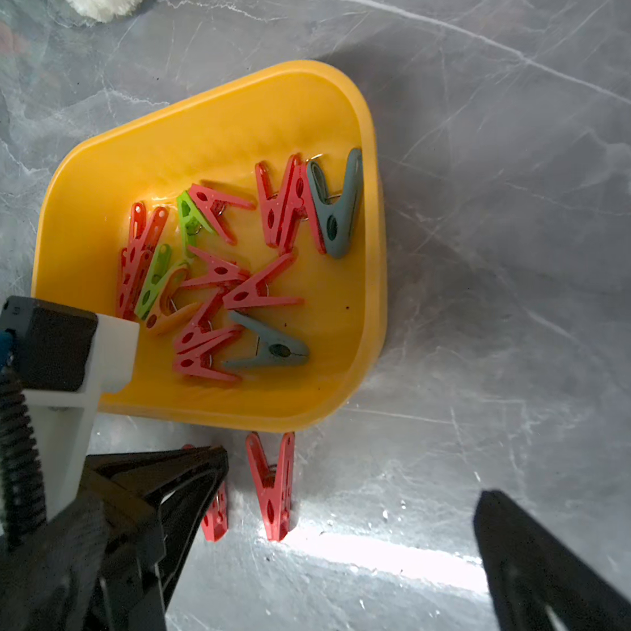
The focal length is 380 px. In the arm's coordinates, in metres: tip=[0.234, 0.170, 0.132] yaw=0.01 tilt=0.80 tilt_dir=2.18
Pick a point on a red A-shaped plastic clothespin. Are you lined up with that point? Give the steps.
Red A-shaped plastic clothespin: at (270, 484)
Spot straight below the gripper: (398, 436)
Error right in the picture ≈ -0.070 m
Error up in the picture ≈ -0.029 m
Picture right, in the arm's axes = (cos(yaw), sin(yaw)) = (cos(0.01), sin(0.01)) = (1.000, 0.010)
Picture up, in the arm's axes = (-sin(yaw), cos(yaw)) = (-0.010, 1.000)
Move = error right · picture right + error up · picture up = -0.070 · (1.000, 0.010) + (-0.029) · (-0.010, 1.000) = (-0.070, -0.030) m
Target = tip + move = (0.234, 0.170) + (-0.070, -0.030) = (0.164, 0.140) m
Distance to move = √((-0.070)² + (-0.030)²) = 0.076 m
Lined up (within 0.02 m)? 0.076 ≥ 0.02, so no
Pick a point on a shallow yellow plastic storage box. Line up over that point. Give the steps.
Shallow yellow plastic storage box: at (219, 128)
Spot straight below the gripper: (398, 436)
Error right in the picture ≈ -0.086 m
Error up in the picture ≈ 0.166 m
Picture right, in the arm's axes = (cos(yaw), sin(yaw)) = (cos(0.01), sin(0.01)) = (1.000, 0.010)
Picture up, in the arm's axes = (-sin(yaw), cos(yaw)) = (-0.010, 1.000)
Move = error right · picture right + error up · picture up = -0.086 · (1.000, 0.010) + 0.166 · (-0.010, 1.000) = (-0.088, 0.165) m
Target = tip + move = (0.234, 0.170) + (-0.088, 0.165) = (0.146, 0.335) m
Distance to move = √((-0.088)² + 0.165²) = 0.187 m
Lined up to begin with (within 0.02 m)? 0.187 ≥ 0.02, so no
